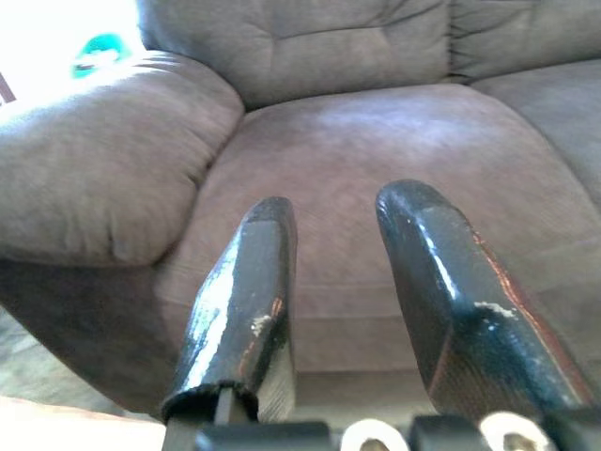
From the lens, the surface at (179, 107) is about 53.9 cm away.
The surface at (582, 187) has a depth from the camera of 41.7 cm.
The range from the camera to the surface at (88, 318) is 45.4 cm.
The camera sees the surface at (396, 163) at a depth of 44.8 cm.
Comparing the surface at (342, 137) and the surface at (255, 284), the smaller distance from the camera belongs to the surface at (255, 284).
